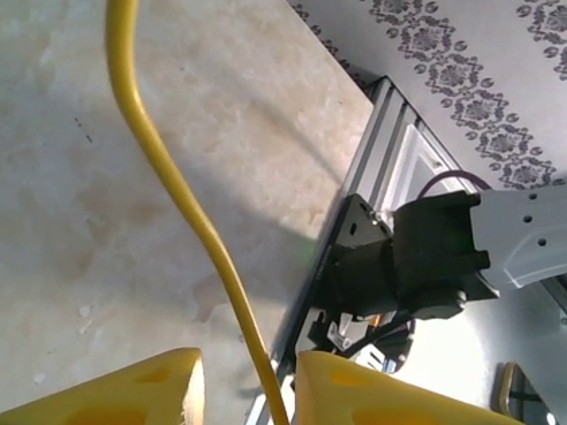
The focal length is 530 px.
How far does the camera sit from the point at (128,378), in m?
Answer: 0.079
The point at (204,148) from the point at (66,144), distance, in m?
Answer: 0.120
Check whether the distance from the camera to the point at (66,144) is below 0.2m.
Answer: no
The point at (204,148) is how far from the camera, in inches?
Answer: 17.3
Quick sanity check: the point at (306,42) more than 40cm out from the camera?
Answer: yes
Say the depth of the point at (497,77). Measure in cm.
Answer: 65.4
